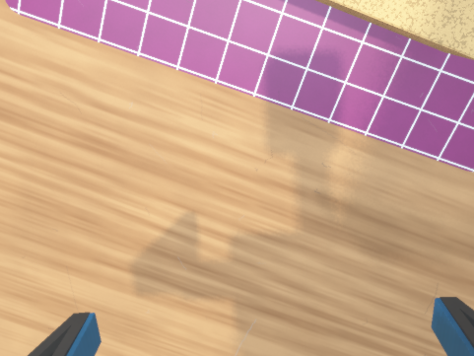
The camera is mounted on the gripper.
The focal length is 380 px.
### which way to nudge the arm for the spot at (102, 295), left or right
My answer: left.

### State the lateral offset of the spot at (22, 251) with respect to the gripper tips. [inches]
It's 6.9 in left.

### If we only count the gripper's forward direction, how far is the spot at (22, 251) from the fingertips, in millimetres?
162 mm forward.

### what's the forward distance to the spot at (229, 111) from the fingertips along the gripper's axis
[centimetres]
About 14.8 cm.

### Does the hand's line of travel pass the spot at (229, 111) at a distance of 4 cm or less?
yes

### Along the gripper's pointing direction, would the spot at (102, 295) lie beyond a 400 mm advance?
no

